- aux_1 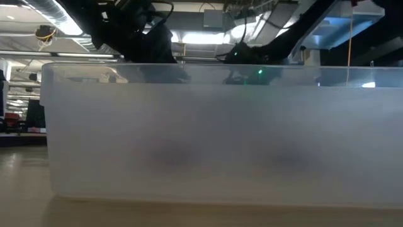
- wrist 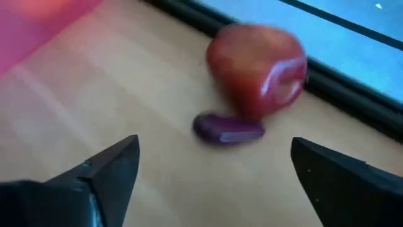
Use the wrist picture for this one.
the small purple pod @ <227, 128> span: 5.6cm
